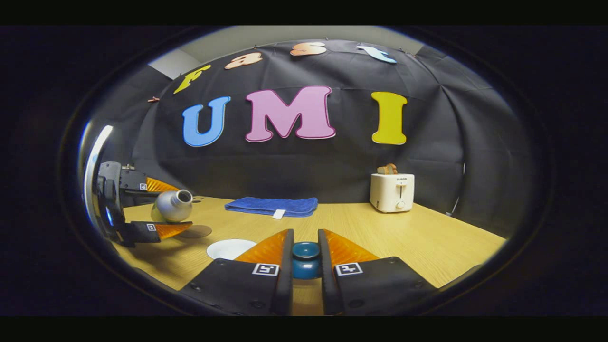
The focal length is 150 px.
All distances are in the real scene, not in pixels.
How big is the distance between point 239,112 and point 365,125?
1.779 ft

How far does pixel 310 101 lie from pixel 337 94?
0.123 m

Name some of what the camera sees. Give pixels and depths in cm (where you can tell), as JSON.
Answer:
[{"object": "round brown coaster", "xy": [195, 231], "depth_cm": 26.3}, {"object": "folded blue towel", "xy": [273, 205], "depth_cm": 52.4}, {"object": "worktop", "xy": [427, 242]}, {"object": "white toaster", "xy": [392, 192], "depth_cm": 39.9}, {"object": "teacup lid", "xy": [306, 260], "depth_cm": 9.6}]

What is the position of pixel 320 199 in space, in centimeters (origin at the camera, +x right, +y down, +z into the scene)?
(6.8, 8.3, 60.9)

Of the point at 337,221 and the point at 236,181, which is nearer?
the point at 337,221

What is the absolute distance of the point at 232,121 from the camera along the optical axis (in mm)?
523

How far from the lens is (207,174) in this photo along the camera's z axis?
60.8cm

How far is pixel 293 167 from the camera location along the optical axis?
1.891 ft

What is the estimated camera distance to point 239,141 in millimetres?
552

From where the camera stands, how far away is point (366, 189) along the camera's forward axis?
577 millimetres

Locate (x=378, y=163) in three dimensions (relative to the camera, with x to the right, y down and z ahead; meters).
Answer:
(0.310, -0.092, 0.540)

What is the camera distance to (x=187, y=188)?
59.5 cm

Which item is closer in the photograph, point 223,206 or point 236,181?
point 223,206

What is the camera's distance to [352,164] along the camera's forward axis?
0.553 metres

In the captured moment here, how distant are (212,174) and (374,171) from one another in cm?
75.7

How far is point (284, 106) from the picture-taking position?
0.498 m

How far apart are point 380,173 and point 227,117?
2.361 ft

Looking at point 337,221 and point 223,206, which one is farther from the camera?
point 223,206
